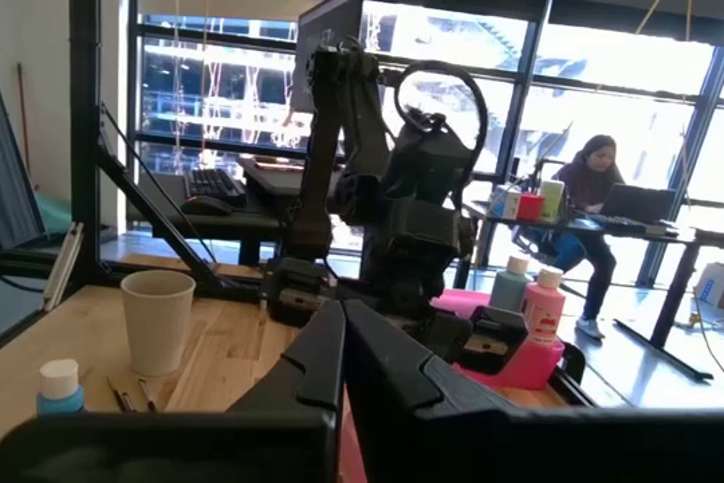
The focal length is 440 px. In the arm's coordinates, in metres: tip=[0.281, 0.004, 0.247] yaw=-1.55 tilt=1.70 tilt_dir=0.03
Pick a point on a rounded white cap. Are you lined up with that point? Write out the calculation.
Rounded white cap: at (59, 370)
Going straight down, the gripper lands: below the picture
Offset right in the picture ≈ -0.189 m
Offset up in the picture ≈ 0.205 m
Picture right, in the arm's axes = (cos(yaw), sin(yaw)) = (cos(-1.55), sin(-1.55)) = (0.021, -1.000)
Picture up, in the arm's axes = (-sin(yaw), cos(yaw)) = (1.000, 0.021)
Move = offset right × picture right + offset up × picture up = -0.189 × (0.021, -1.000) + 0.205 × (1.000, 0.021) = (0.201, 0.193) m
New position = tip + move = (0.281, 0.004) + (0.201, 0.193) = (0.482, 0.197) m
Distance to move = √(0.201² + 0.193²) = 0.279 m
Lined up (within 0.02 m)? 0.279 ≥ 0.02, so no
